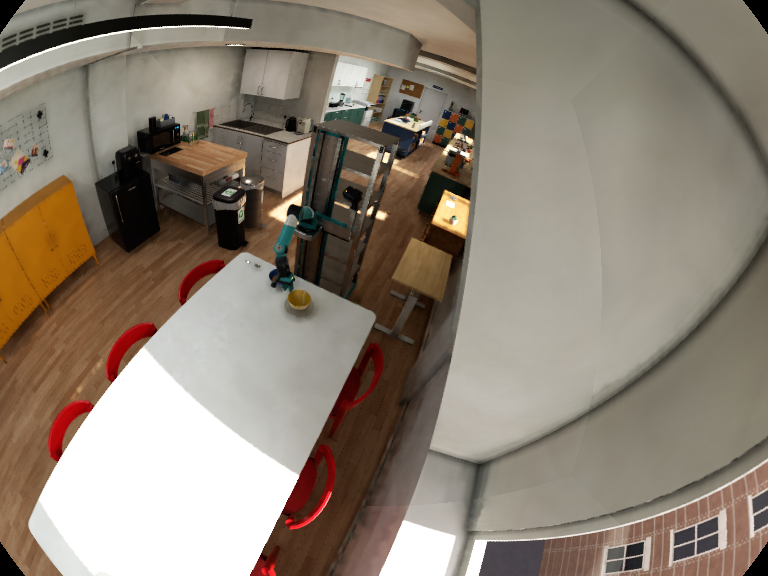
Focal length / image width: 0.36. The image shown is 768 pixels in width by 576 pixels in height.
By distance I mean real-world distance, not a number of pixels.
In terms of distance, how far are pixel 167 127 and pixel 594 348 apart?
421.6cm

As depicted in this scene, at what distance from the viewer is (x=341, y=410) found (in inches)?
54.65

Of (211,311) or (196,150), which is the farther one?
(196,150)

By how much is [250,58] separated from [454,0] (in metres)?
4.088

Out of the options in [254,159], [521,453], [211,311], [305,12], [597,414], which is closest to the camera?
[597,414]

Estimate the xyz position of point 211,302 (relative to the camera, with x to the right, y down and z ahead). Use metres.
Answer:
(-1.072, 0.090, 1.494)

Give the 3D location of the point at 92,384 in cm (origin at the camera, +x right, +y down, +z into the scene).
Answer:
(-246.5, 81.6, 129.9)

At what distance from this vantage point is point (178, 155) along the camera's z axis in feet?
7.815

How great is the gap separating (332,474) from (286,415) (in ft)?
1.193

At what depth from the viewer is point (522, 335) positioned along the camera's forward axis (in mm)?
551

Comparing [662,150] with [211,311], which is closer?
[662,150]

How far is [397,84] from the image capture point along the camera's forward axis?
28.854 feet

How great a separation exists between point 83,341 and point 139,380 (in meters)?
1.618

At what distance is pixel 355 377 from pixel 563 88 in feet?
5.925

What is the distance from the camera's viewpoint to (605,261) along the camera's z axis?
0.388 meters

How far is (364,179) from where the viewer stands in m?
5.167

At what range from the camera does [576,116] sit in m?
0.277

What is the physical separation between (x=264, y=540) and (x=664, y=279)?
1.555 m

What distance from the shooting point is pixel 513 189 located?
38.3 centimetres

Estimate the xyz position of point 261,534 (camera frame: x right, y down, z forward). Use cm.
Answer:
(-51.4, 103.5, 75.5)

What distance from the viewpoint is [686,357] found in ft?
1.183

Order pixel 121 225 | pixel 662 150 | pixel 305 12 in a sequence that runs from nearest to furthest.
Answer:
pixel 662 150 → pixel 305 12 → pixel 121 225

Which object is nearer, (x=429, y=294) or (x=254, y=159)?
(x=429, y=294)
